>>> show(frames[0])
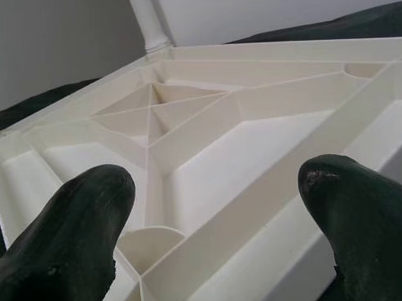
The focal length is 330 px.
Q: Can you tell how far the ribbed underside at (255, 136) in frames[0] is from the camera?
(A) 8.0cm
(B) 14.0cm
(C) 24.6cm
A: C
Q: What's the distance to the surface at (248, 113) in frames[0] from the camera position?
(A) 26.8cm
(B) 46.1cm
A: A
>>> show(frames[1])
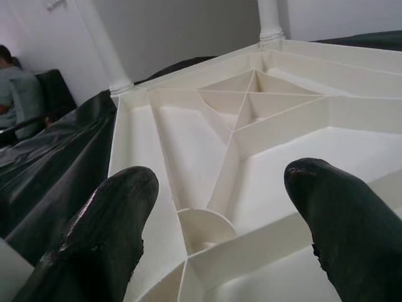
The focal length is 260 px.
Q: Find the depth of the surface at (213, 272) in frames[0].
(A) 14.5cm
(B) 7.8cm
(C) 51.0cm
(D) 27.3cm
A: A
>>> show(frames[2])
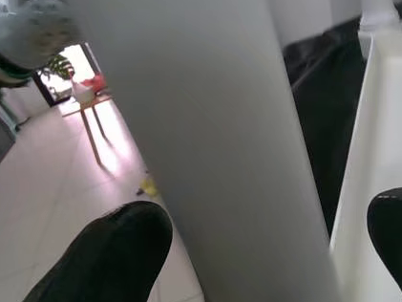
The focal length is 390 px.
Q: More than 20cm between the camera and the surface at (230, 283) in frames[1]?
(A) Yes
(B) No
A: B
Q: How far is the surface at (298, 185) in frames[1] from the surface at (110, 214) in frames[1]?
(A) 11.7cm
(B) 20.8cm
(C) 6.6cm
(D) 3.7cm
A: C
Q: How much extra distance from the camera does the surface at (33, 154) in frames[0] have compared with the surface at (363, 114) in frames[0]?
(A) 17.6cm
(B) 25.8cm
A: A
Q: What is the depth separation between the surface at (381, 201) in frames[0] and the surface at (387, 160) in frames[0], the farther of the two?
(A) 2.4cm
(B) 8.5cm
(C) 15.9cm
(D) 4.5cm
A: B
